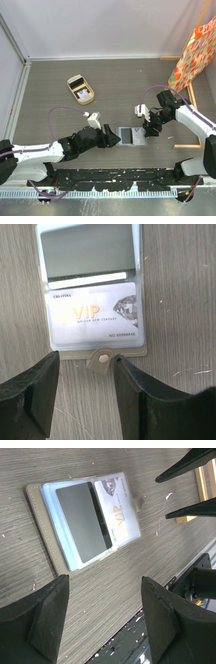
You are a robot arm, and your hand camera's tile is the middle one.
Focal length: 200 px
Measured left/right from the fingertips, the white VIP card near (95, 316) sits 1 cm to the right.
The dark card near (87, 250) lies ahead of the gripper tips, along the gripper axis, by 10 cm.
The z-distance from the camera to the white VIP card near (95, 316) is 19 cm.
